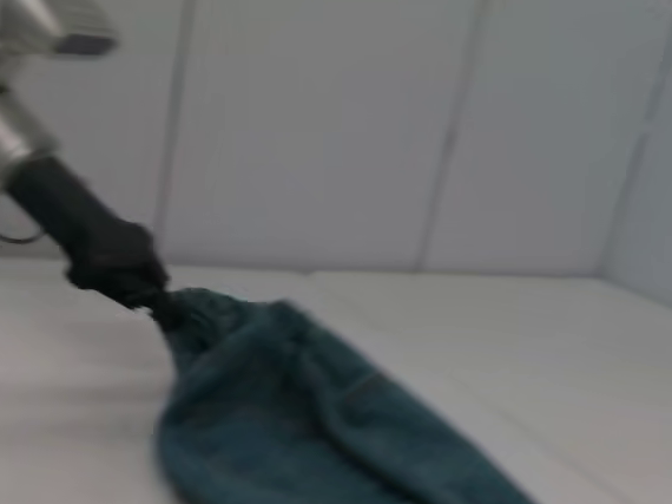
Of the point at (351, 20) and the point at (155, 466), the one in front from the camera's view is the point at (155, 466).
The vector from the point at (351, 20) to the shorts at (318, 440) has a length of five hundred twenty-six millimetres.
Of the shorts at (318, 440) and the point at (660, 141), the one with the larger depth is the point at (660, 141).
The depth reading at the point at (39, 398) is four hundred ninety-seven millimetres.
